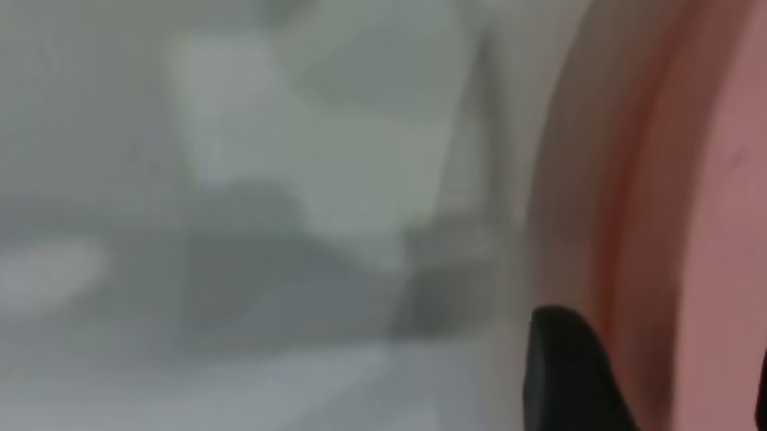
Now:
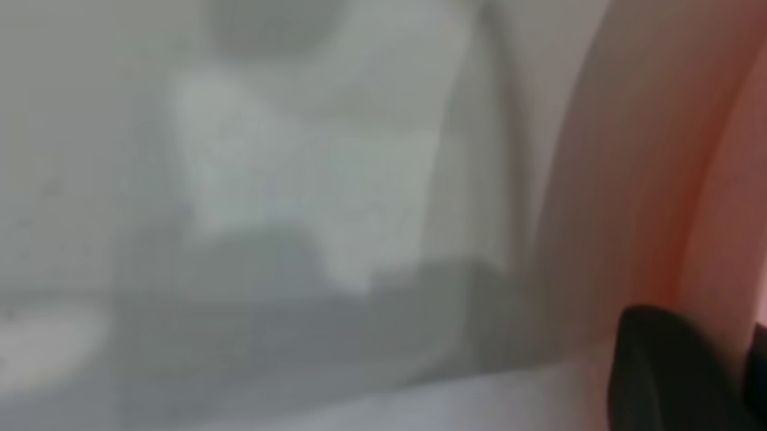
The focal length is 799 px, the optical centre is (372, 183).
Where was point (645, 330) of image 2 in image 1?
on the gripper
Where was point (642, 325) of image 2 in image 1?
on the gripper
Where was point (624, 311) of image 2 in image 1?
on the gripper
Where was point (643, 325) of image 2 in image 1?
on the gripper
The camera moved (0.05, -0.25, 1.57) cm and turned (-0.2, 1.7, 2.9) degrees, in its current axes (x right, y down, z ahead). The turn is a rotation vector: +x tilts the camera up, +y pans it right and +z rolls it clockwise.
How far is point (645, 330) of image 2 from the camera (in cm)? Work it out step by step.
Same point in image 1: it moves with the camera, so can't triangulate
Depth by eye ≈ 11.6 cm
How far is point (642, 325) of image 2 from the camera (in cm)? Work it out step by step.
Same point in image 1: it moves with the camera, so can't triangulate
Depth by eye ≈ 11.9 cm
